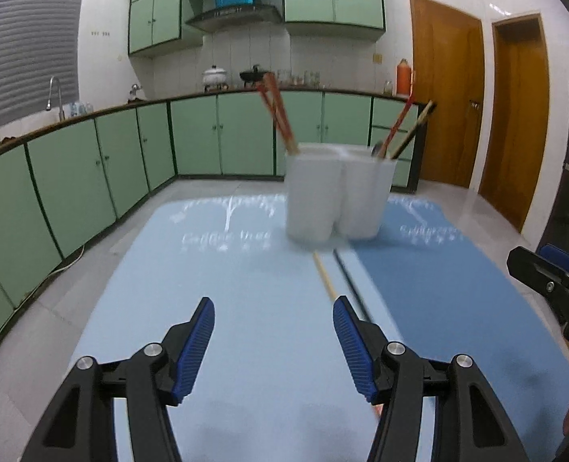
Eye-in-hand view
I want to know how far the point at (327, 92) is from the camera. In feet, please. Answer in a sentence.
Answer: From where the picture was taken, the point at (327, 92) is about 5.2 ft away.
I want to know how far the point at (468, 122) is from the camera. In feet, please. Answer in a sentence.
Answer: From where the picture was taken, the point at (468, 122) is about 6.2 ft away.
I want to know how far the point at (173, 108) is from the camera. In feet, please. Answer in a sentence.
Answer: From where the picture was taken, the point at (173, 108) is about 5.9 ft away.
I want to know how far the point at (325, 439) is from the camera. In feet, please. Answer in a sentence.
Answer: From where the picture was taken, the point at (325, 439) is about 0.4 ft away.
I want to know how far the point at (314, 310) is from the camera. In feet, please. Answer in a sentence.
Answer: From where the picture was taken, the point at (314, 310) is about 0.8 ft away.
